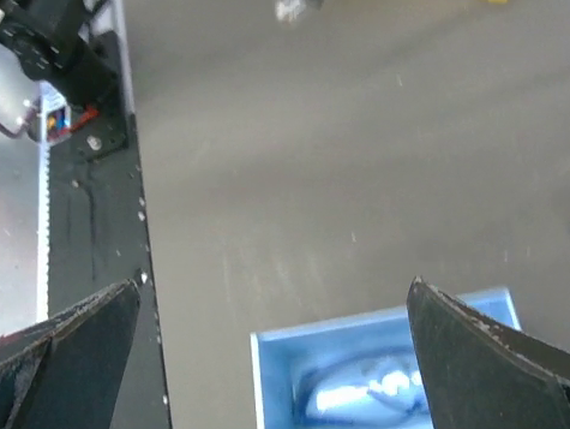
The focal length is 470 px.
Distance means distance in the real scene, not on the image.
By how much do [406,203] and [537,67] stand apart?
0.176 m

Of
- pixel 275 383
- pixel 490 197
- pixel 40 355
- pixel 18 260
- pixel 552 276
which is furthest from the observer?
pixel 18 260

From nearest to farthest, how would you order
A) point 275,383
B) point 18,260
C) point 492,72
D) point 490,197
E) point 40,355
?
1. point 40,355
2. point 275,383
3. point 490,197
4. point 492,72
5. point 18,260

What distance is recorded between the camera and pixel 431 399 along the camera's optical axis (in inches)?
4.94

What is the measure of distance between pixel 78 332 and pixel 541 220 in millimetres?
365

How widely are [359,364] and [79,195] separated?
353 mm

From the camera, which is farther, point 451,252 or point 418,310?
point 451,252

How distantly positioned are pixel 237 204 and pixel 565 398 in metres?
0.403

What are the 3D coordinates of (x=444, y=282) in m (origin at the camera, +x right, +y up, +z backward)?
(0.127, -0.054, -0.371)

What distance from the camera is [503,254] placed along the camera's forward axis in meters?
0.367

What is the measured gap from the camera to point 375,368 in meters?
0.351

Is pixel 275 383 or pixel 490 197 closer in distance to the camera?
pixel 275 383

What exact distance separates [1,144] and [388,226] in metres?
0.495

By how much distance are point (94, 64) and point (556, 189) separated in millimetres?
486

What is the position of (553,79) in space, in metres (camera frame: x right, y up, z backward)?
(0.239, 0.120, -0.419)

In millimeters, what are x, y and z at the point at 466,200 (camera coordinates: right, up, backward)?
(152, 12, -395)

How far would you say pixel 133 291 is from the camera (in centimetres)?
14.6

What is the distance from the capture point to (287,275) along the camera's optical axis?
1.351 ft

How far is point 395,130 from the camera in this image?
0.444m

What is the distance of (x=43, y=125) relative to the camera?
0.586 meters

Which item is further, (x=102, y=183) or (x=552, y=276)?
(x=102, y=183)

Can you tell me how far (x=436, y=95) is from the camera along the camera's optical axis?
0.448 metres

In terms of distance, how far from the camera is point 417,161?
42.4cm
